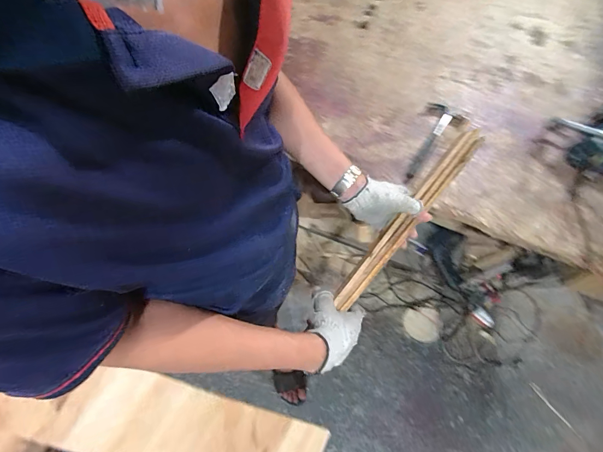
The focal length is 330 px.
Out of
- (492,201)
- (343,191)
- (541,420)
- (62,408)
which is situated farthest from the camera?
(541,420)

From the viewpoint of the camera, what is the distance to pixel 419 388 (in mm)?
1260

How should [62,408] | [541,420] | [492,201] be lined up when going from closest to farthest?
[62,408] < [492,201] < [541,420]

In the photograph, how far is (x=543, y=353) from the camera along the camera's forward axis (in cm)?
129.1

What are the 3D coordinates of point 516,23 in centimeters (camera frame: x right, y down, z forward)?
(62.1, -58.5, 96.2)

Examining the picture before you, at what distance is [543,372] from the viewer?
1.261 meters

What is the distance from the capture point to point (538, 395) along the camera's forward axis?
122.6cm

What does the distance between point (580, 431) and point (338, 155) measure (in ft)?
4.659

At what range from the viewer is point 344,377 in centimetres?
126.1

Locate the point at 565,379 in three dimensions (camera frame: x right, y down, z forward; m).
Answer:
(0.992, 0.577, 1.257)

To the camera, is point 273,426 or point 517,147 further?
point 517,147

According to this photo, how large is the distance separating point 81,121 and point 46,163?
0.024 m

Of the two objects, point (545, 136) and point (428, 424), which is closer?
point (545, 136)

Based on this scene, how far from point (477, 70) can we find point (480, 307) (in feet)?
2.980

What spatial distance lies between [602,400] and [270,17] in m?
1.717

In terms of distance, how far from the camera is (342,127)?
31.94 inches

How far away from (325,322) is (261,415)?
0.672 ft

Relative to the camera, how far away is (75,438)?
0.356 metres

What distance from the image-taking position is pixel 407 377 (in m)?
1.274

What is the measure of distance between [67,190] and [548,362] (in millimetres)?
1629

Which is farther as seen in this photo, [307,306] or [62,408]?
[307,306]

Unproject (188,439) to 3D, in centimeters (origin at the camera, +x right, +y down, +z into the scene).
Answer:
(-14.8, 27.9, 43.7)

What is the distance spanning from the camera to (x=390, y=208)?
53.0 centimetres
